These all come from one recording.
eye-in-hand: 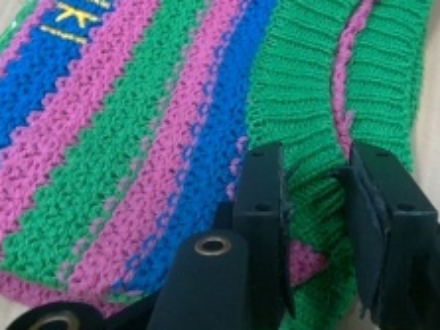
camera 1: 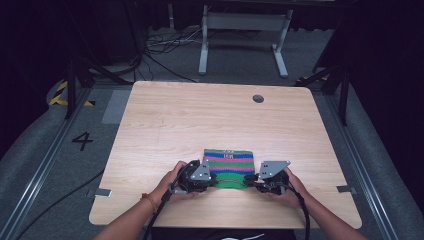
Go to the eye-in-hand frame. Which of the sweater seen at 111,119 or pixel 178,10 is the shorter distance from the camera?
The sweater seen at 111,119.
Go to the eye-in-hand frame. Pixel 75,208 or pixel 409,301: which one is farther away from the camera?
Pixel 75,208.
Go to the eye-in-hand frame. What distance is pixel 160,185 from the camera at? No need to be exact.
About 11 cm.
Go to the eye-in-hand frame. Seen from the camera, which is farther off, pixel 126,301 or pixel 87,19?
Pixel 87,19.
